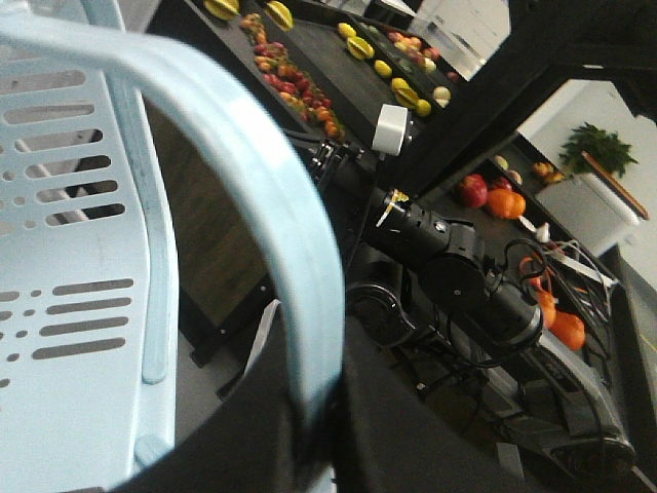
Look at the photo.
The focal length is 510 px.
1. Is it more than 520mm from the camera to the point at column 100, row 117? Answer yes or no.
no
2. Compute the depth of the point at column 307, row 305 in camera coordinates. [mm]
80mm
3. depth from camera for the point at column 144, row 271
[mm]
309mm
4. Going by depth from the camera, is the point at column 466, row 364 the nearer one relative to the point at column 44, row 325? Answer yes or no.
no
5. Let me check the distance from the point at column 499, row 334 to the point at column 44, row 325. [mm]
386mm
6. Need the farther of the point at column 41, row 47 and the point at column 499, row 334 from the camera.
the point at column 499, row 334
